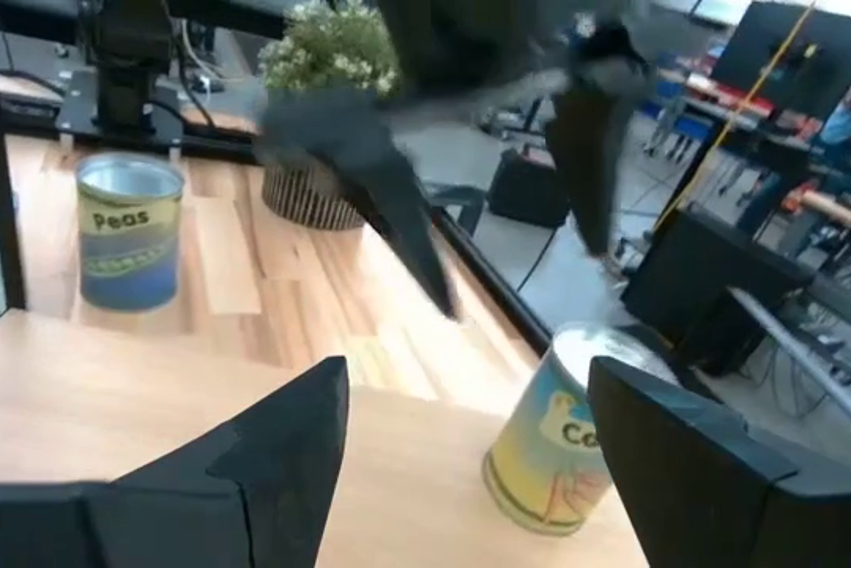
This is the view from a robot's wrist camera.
Operator: How far into the scene is the can at (128,182), counting from the camera? Measure in cm.
Robot: 35.9 centimetres
Operator: Looking at this picture, how long is the can at (128,182)? Measure in cm.
Robot: 11.5 centimetres
